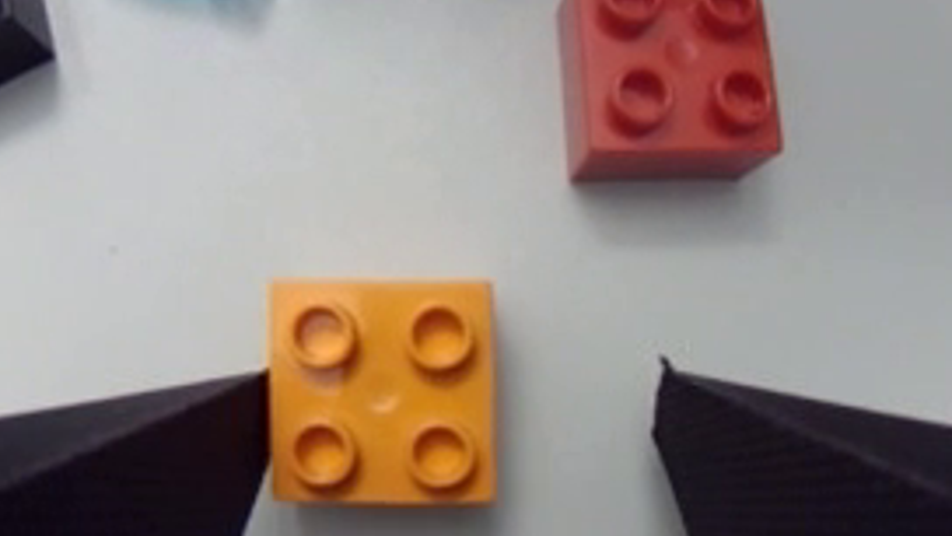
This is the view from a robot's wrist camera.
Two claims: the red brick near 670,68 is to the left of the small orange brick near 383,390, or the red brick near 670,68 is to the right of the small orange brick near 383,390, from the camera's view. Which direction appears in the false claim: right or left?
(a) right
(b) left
(b)
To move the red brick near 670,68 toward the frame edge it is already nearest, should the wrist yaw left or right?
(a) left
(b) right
(a)
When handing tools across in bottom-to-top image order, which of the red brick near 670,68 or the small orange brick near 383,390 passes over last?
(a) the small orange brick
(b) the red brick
(b)
